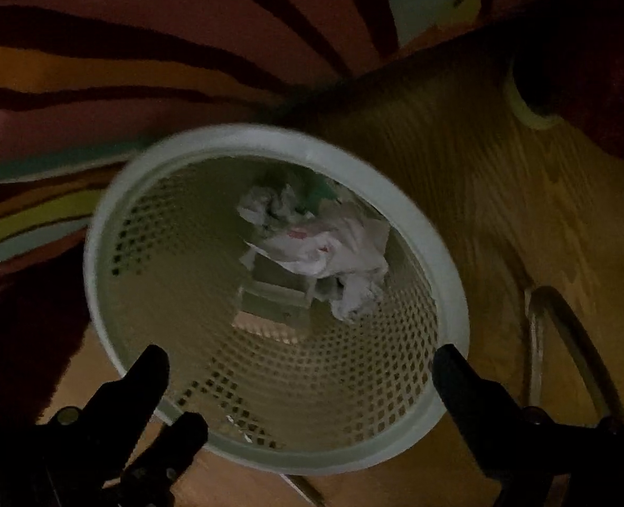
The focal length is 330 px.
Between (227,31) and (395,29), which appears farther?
(395,29)

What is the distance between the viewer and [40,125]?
9.2 centimetres

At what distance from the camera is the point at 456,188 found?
0.349 meters

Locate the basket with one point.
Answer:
[430,246]

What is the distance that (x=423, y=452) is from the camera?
0.425 meters

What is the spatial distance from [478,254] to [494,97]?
0.633 ft

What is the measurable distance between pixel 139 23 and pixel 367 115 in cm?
30.7

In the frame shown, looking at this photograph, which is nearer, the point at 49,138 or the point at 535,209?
the point at 49,138

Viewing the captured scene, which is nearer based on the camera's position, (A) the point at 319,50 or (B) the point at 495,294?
(A) the point at 319,50

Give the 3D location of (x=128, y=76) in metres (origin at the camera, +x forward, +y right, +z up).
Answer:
(0.102, -0.074, 0.072)

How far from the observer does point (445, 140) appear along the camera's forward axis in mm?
337

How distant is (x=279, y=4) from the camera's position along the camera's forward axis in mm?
99

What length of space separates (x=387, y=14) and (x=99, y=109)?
14.6 cm

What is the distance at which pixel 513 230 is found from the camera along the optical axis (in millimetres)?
345

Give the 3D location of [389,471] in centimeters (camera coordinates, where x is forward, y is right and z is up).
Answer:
(44.9, 13.4, -36.8)

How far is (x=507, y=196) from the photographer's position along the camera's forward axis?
13.26 inches

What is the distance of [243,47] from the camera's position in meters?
0.123

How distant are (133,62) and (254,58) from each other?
6.2 cm
